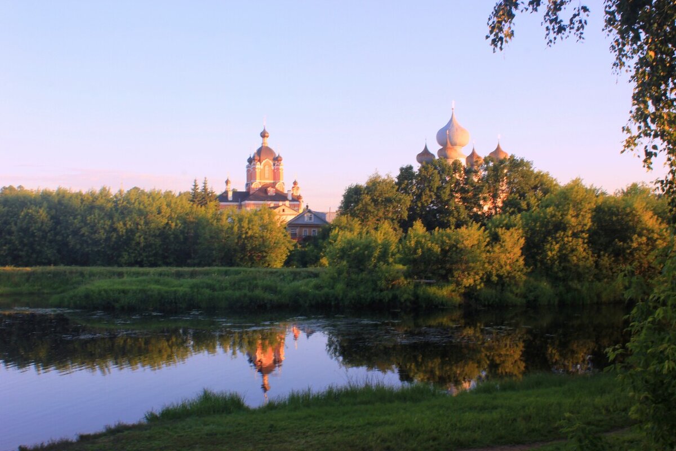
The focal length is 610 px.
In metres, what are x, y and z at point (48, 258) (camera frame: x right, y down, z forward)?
(-22.59, 2.57, 47.69)

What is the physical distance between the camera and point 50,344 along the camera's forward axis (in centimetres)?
2211

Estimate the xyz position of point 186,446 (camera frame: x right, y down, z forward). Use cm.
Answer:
(-221, 323, 893)

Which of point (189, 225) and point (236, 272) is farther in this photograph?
point (189, 225)

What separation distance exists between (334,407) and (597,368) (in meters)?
8.82

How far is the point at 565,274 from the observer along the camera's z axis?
34.8 m

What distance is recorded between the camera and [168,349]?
69.8ft

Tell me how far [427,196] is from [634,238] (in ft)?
64.2

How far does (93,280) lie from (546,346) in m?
26.8

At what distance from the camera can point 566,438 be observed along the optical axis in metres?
8.88

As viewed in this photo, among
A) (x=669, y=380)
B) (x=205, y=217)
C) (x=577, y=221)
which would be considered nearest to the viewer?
(x=669, y=380)

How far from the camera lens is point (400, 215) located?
51.2 m

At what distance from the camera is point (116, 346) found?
21.8 metres

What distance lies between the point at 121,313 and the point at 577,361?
72.3 ft

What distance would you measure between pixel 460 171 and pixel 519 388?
41.3 meters

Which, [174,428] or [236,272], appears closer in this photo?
[174,428]

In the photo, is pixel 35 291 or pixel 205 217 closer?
pixel 35 291

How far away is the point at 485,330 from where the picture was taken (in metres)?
25.1

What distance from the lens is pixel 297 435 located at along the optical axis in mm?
9305

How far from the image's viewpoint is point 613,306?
32562 millimetres

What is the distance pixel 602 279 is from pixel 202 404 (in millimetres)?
28973

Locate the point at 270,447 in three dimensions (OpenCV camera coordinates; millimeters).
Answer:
(-967, 3159, 8719)

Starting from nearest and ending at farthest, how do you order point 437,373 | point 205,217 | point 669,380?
point 669,380 < point 437,373 < point 205,217
